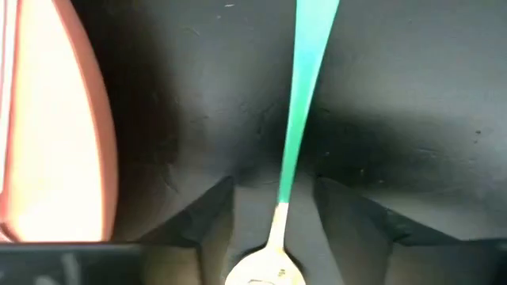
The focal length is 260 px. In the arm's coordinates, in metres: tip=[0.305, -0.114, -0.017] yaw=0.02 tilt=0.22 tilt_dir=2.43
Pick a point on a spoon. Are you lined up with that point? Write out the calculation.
Spoon: at (295, 150)
Going straight down, the gripper lands at: (279, 189)
Error right in the picture ≈ 0.006 m
Error up in the picture ≈ 0.021 m
Picture right, in the arm's axes = (cos(yaw), sin(yaw)) = (cos(0.02), sin(0.02)) = (1.000, 0.020)
Picture up, in the arm's axes = (-sin(yaw), cos(yaw)) = (-0.020, 1.000)
Move = error right × picture right + error up × picture up = 0.006 × (1.000, 0.020) + 0.021 × (-0.020, 1.000) = (0.006, 0.021) m
Target = tip + move = (0.305, -0.114) + (0.006, 0.021) = (0.311, -0.093) m
Distance to move = √(0.006² + 0.021²) = 0.022 m
Lined up (within 0.02 m)? 0.022 ≥ 0.02, so no
